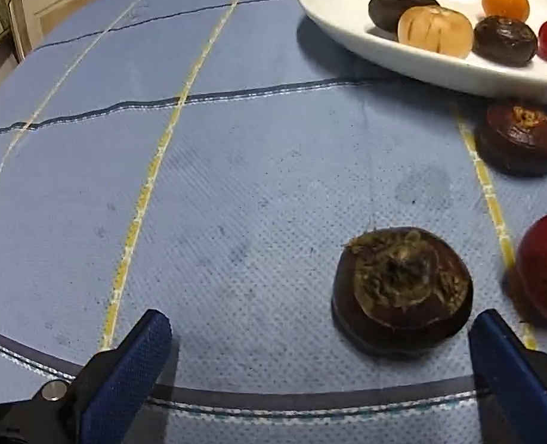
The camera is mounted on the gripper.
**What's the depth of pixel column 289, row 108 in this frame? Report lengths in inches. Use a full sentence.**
Pixel column 289, row 108 lies at roughly 7.5 inches from the camera.

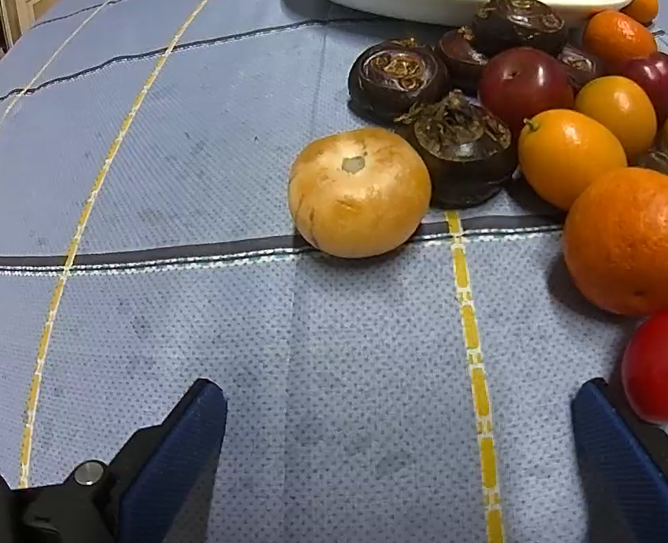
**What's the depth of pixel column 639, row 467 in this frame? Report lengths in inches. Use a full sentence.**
Pixel column 639, row 467 lies at roughly 2.5 inches from the camera.

